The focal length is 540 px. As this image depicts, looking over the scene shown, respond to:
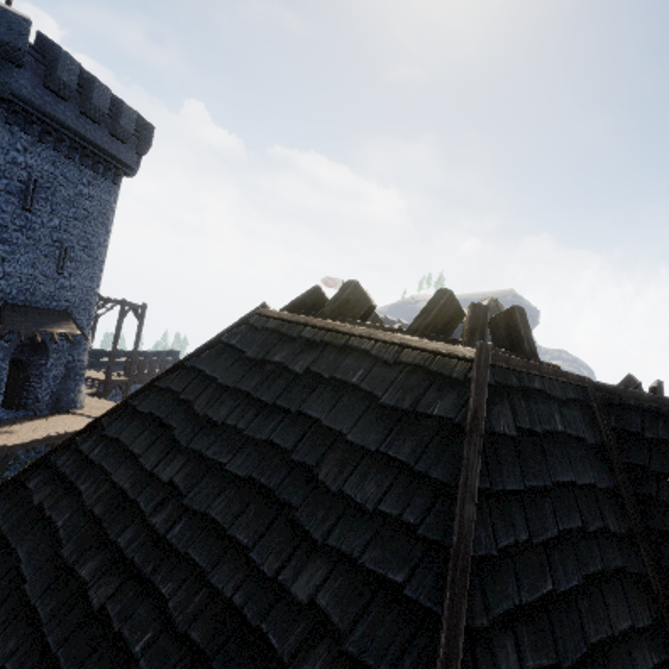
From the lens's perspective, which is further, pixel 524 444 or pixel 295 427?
pixel 295 427

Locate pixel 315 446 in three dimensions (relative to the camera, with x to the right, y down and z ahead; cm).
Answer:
(-11, 77, 368)

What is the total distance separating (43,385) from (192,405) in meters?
29.4

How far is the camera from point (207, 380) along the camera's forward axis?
5313 mm

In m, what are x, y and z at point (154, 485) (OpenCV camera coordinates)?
(-1.40, 1.23, 4.49)

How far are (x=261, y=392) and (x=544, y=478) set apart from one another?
237 centimetres

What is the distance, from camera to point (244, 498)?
12.2 feet

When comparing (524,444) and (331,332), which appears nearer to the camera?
(524,444)

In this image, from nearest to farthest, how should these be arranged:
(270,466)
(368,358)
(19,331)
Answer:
(270,466) → (368,358) → (19,331)

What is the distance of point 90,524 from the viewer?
4613mm

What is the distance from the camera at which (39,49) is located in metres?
25.8

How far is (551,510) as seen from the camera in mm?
3113

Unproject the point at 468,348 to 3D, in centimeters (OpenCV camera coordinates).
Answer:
(89, 10, 347)

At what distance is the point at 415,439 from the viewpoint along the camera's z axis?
3.19 m

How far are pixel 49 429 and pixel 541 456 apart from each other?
29.6m

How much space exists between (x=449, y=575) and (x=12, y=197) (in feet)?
95.1

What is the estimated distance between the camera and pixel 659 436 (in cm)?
403

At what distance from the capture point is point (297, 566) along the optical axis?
9.86 ft

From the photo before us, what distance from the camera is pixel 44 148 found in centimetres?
2786

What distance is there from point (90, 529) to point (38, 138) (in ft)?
89.8

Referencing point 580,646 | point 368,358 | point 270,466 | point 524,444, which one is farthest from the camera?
point 368,358

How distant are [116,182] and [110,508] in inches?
1261

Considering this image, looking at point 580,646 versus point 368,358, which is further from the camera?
point 368,358
